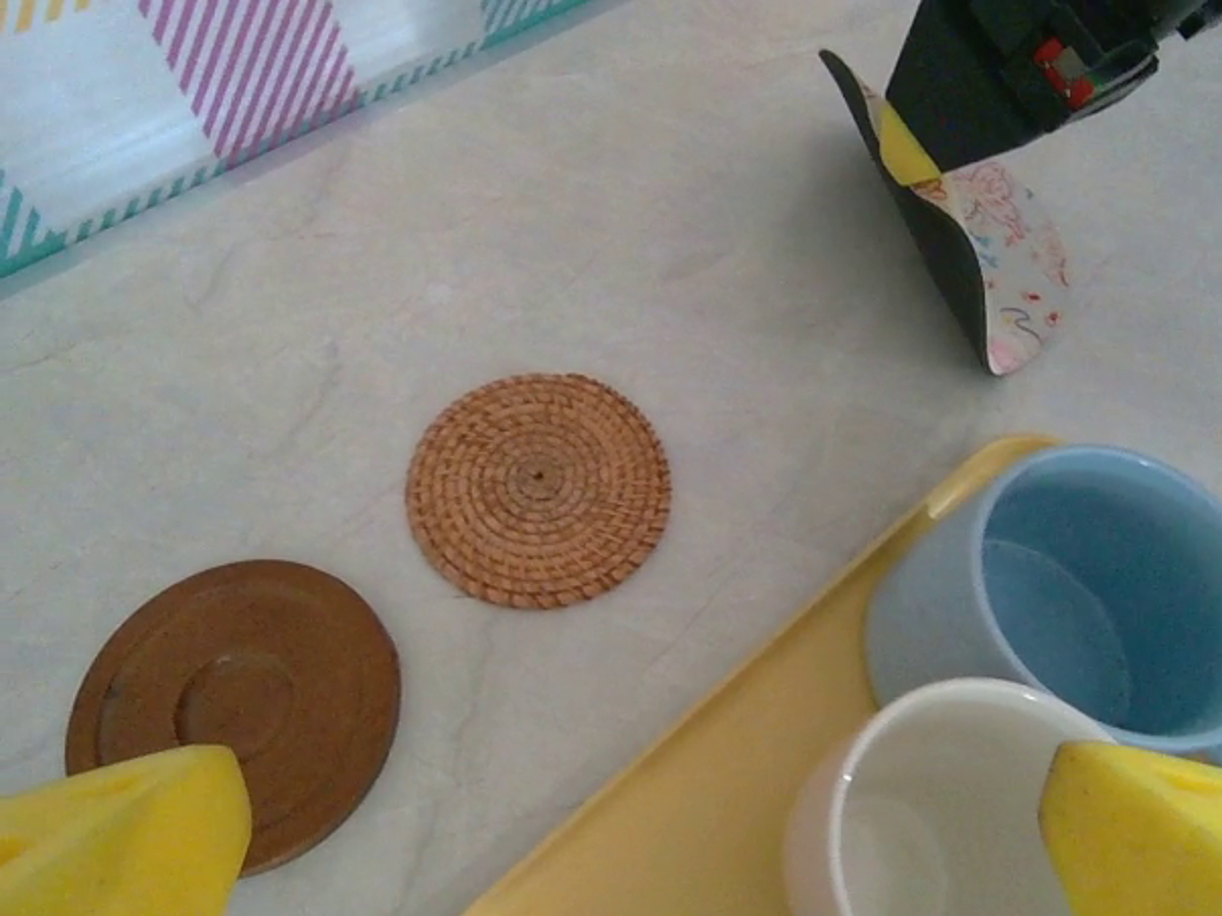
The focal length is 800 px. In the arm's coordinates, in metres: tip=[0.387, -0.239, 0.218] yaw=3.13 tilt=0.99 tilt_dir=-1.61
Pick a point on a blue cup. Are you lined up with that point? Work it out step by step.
Blue cup: pixel (1091, 578)
Spot straight below the gripper: (618, 894)
Error right in the picture ≈ 0.177 m
Error up in the picture ≈ 0.103 m
Picture right, in the arm's axes = (cos(yaw), sin(yaw)) = (cos(3.13), sin(3.13)) = (-1.000, 0.012)
Picture up, in the arm's axes = (-sin(yaw), cos(yaw)) = (-0.012, -1.000)
Move = error right * picture right + error up * picture up = 0.177 * (-1.000, 0.012) + 0.103 * (-0.012, -1.000) = (-0.178, -0.101) m
Target = tip + move = (0.387, -0.239) + (-0.178, -0.101) = (0.209, -0.340) m
Distance to move = sqrt((-0.178)^2 + (-0.101)^2) = 0.205 m
Lined up (within 0.02 m)? 0.205 >= 0.02, so no
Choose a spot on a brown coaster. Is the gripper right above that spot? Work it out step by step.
Brown coaster: pixel (538, 487)
Spot straight below the gripper: (618, 894)
Error right in the picture ≈ -0.033 m
Error up in the picture ≈ 0.149 m
Picture right, in the arm's axes = (cos(yaw), sin(yaw)) = (cos(3.13), sin(3.13)) = (-1.000, 0.012)
Picture up, in the arm's axes = (-sin(yaw), cos(yaw)) = (-0.012, -1.000)
Move = error right * picture right + error up * picture up = -0.033 * (-1.000, 0.012) + 0.149 * (-0.012, -1.000) = (0.031, -0.149) m
Target = tip + move = (0.387, -0.239) + (0.031, -0.149) = (0.418, -0.388) m
Distance to move = sqrt(0.031^2 + (-0.149)^2) = 0.152 m
Lined up (within 0.02 m)? 0.152 >= 0.02, so no
